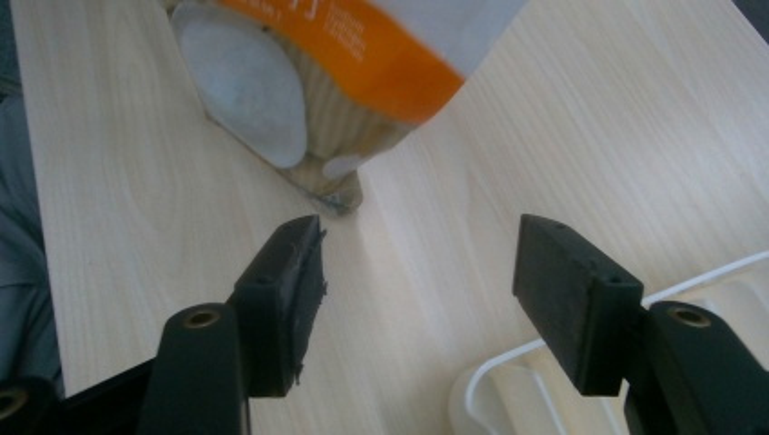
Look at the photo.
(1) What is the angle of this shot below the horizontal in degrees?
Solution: 68 deg
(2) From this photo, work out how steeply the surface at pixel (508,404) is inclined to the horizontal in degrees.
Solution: 1 deg
